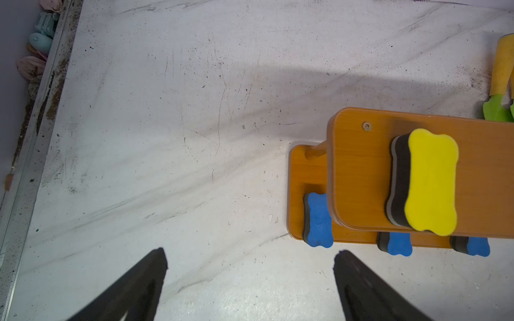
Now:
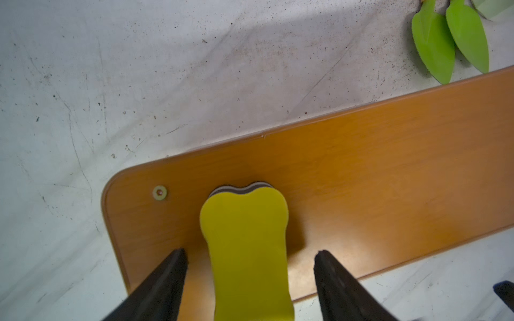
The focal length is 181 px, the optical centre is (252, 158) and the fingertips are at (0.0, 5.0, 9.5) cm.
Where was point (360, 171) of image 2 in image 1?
[487, 159]
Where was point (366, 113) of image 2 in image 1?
[493, 125]
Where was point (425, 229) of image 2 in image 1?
out of view
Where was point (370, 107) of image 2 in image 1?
[495, 123]
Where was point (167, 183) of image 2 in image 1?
[371, 123]
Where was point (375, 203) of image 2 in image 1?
[497, 184]
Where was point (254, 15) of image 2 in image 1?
[365, 69]
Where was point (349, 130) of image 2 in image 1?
[482, 131]
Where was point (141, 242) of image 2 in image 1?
[349, 151]
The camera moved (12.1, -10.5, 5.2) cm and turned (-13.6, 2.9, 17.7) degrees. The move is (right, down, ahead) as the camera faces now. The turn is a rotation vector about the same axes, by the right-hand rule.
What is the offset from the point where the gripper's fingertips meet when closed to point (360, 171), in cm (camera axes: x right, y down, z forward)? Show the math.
Match in image 1: (487, 159)
Lens distortion: small
Corrected for the turn = (487, 159) rotated by (13.6, -2.9, -17.7) degrees = (463, 45)
Shift in y = 45 - 171 = -126 px
Pixels from centre = 45 - 158 = -113 px
Depth = (focal length · move down - pixels from centre · move ahead) / shift = (181 · (-10.5) - (-113) · 5.2) / (-126) = (-1900.5 - (-587.6)) / (-126) = -1312.9 / (-126) = 10.4 cm
Right of the camera = (x - centre x) · depth / focal length = (360 - 252) · 10.4 / 181 = 6.2 cm
Down from the camera = (y - centre y) · depth / focal length = (171 - 158) · 10.4 / 181 = 0.7 cm
From the fingertips = (right, down, depth) - fingertips = (6.2, 0.7, 10.4) - (0.0, 5.0, 9.5) = (6.2, -4.3, 0.9) cm
Between the fingers? no
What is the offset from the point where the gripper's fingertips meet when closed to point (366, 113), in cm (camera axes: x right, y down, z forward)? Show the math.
Match in image 1: (493, 125)
Lens distortion: small
Corrected for the turn = (493, 125) rotated by (13.6, -2.9, -17.7) degrees = (468, 5)
Shift in y = 5 - 113 = -108 px
Pixels from centre = 5 - 158 = -153 px
Depth = (focal length · move down - pixels from centre · move ahead) / shift = (181 · (-10.5) - (-153) · 5.2) / (-108) = (-1900.5 - (-795.6)) / (-108) = -1104.9 / (-108) = 10.2 cm
Right of the camera = (x - centre x) · depth / focal length = (366 - 252) · 10.2 / 181 = 6.4 cm
Down from the camera = (y - centre y) · depth / focal length = (113 - 158) · 10.2 / 181 = -2.5 cm
From the fingertips = (right, down, depth) - fingertips = (6.4, -2.5, 10.2) - (0.0, 5.0, 9.5) = (6.4, -7.5, 0.7) cm
Between the fingers? no
